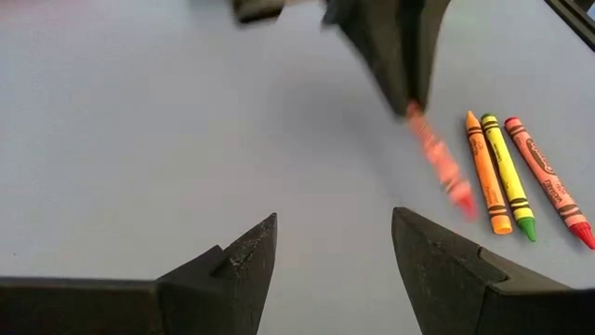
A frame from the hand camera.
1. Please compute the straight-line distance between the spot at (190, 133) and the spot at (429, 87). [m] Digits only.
0.167
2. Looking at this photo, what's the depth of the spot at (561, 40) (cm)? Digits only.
26.6
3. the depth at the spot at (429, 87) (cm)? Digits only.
17.7
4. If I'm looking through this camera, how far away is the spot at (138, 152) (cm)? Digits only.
21.8
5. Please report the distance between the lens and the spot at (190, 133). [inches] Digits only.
8.9
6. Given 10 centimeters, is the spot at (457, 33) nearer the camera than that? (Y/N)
N.
